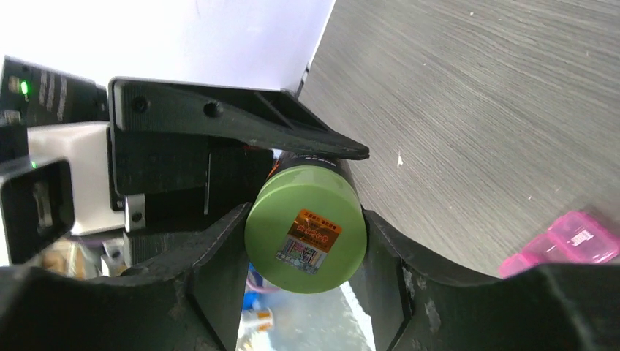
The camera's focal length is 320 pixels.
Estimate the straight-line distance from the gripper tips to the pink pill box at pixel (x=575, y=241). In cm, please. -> 22.8 centimeters.
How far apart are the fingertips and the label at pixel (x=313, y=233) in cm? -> 2.6 centimeters.
